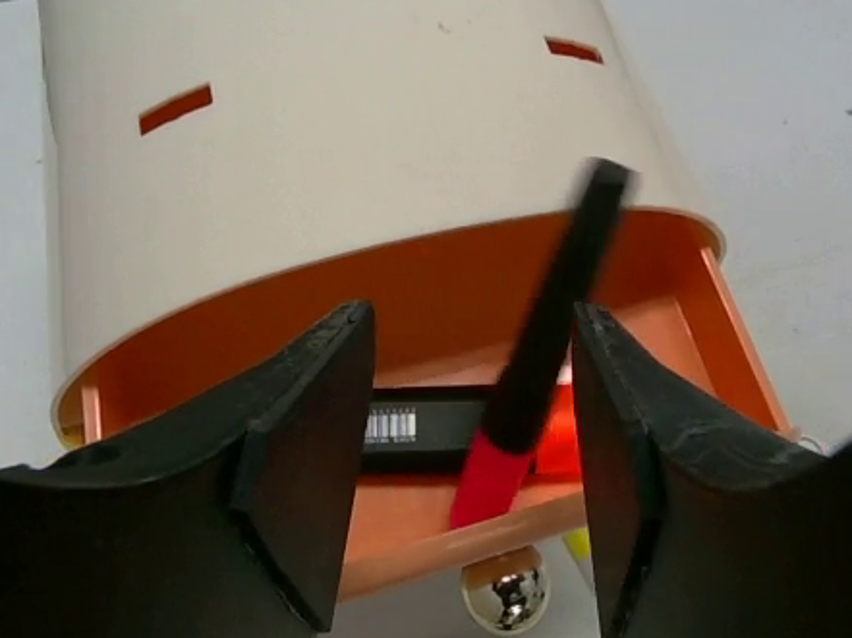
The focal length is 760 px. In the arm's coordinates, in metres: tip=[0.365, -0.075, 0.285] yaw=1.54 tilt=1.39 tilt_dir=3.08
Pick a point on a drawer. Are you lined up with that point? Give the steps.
Drawer: pixel (715, 323)
Spot straight below the gripper: (434, 427)
Error right in the picture ≈ 0.090 m
Error up in the picture ≈ 0.037 m
Picture right, in the arm's axes = (cos(yaw), sin(yaw)) = (cos(1.54), sin(1.54)) = (0.031, 1.000)
Picture up, in the arm's axes = (-sin(yaw), cos(yaw)) = (-1.000, 0.031)
Move = error right × picture right + error up × picture up = 0.090 × (0.031, 1.000) + 0.037 × (-1.000, 0.031) = (-0.034, 0.091) m
Target = tip + move = (0.365, -0.075) + (-0.034, 0.091) = (0.331, 0.016) m
Distance to move = √((-0.034)² + 0.091²) = 0.097 m
Lined up (within 0.02 m)? 0.097 ≥ 0.02, so no
